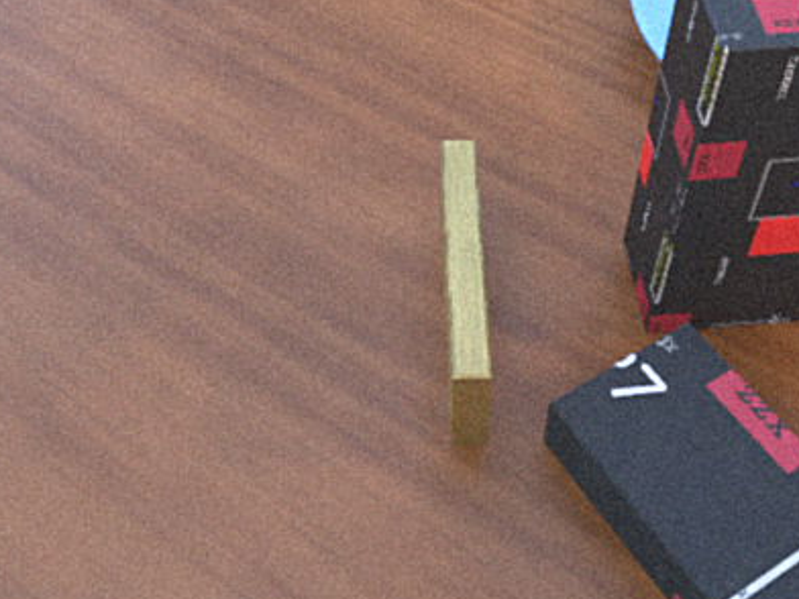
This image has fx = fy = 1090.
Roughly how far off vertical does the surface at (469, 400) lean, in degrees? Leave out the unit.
0
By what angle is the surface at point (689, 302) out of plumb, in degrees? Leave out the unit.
0
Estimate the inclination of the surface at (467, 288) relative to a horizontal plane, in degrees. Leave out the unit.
0
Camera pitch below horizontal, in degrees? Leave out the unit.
54
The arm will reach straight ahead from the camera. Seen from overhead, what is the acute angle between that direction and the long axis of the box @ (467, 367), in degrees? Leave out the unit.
2
